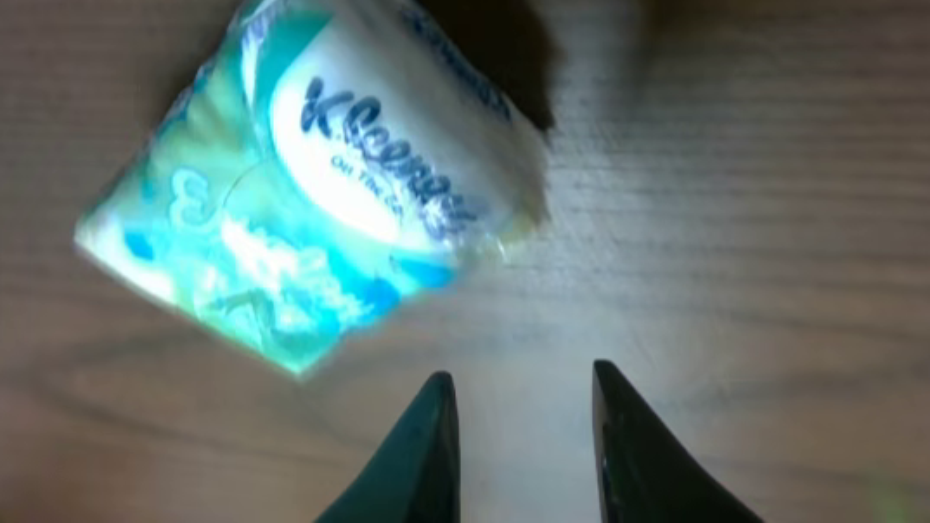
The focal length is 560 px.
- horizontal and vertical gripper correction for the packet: 0.023 metres to the left, 0.043 metres up
